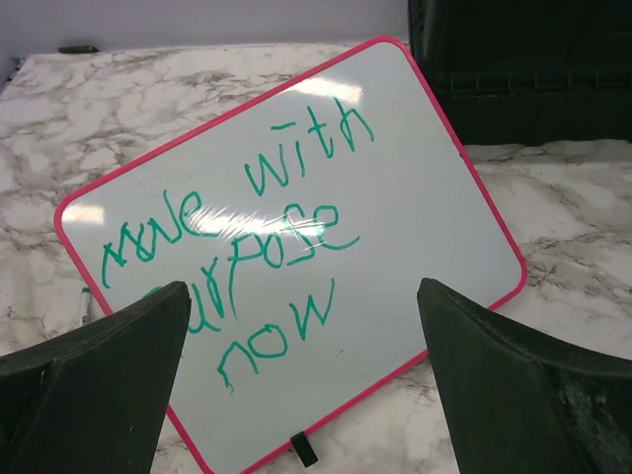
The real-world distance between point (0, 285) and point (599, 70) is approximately 28.7 inches.
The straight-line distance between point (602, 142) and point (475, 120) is 7.0 inches.
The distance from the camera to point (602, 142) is 18.6 inches.
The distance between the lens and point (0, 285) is 19.3 inches.
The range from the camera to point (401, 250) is 14.0 inches.
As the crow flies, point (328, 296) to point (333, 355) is 2.1 inches.
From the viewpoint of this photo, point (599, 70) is 14.9 inches away.
